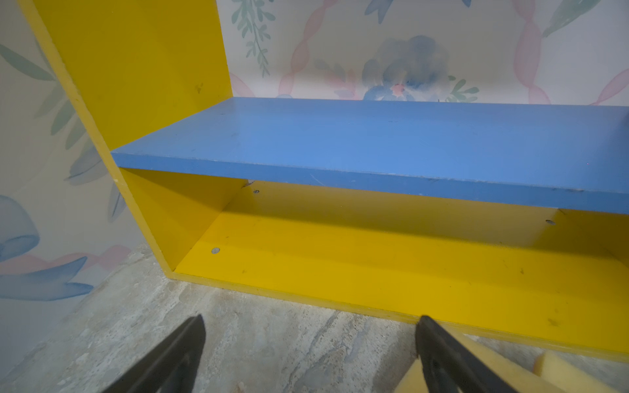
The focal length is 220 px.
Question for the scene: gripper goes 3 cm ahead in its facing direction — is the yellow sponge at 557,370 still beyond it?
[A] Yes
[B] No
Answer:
B
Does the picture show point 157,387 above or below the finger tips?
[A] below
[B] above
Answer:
A
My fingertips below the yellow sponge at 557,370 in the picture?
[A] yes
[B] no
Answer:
B
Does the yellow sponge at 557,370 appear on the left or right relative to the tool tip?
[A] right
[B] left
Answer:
A
